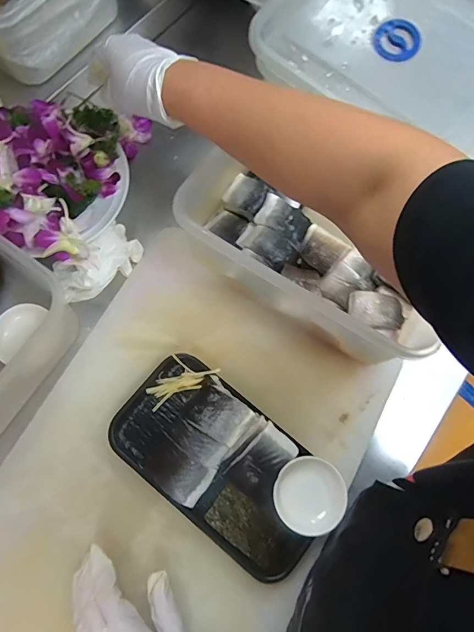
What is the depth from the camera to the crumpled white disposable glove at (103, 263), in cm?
49.1
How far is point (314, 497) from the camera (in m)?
0.40
